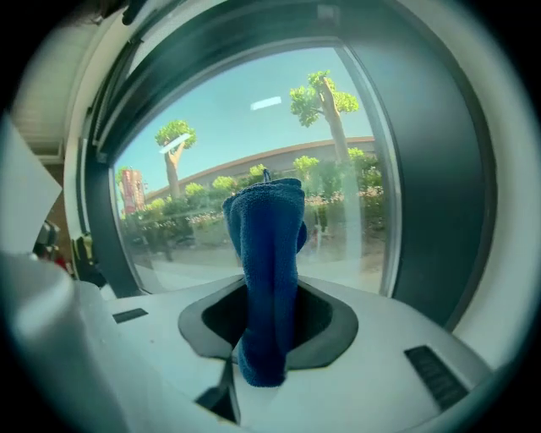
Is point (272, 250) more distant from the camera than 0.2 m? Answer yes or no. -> no
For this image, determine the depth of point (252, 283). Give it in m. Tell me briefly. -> In this image, the depth of point (252, 283) is roughly 0.08 m.
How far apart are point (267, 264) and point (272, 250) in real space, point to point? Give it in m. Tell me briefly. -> As the crow flies, point (267, 264) to point (272, 250) is 0.01 m.
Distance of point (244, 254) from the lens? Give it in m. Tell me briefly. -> From the lens, point (244, 254) is about 0.09 m away.
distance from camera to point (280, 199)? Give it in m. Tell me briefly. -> From the viewpoint of this photo, point (280, 199) is 0.08 m away.
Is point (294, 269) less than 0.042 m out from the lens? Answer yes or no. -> no
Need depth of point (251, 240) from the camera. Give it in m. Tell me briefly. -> Measured from the camera, point (251, 240) is 0.08 m away.
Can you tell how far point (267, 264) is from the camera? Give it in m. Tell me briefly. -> Point (267, 264) is at a depth of 0.08 m.
